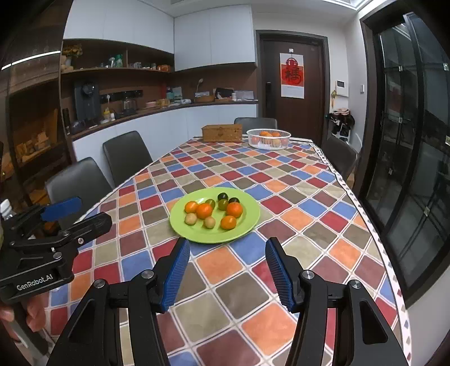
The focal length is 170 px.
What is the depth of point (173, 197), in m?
0.518
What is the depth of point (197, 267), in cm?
29.8
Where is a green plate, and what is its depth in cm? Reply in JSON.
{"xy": [250, 211], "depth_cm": 41.7}
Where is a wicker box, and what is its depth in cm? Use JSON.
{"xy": [222, 133], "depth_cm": 104.3}
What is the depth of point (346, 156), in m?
0.613
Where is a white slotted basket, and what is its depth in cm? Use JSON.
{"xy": [269, 138], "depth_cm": 84.2}
